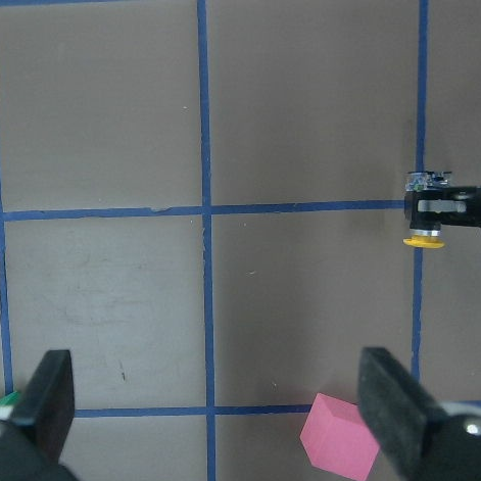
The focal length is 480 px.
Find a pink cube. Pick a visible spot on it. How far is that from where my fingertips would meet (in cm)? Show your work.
Where the fingertips would meet: pixel (215, 359), depth ≈ 15.9 cm
Pink cube: pixel (341, 446), depth ≈ 50.2 cm
Forward = object depth - fingertip depth = 50.2 - 15.9 = 34.3 cm
Right of the fingertips ≈ 15.8 cm
Down from the fingertips ≈ 17.5 cm
Distance = sqrt(forward^2 + right^2 + down^2) = sqrt(34.3^2 + 15.8^2 + 17.5^2) = 41.6 cm
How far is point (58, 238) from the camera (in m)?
0.546
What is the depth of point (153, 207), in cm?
54.1
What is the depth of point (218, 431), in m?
0.565
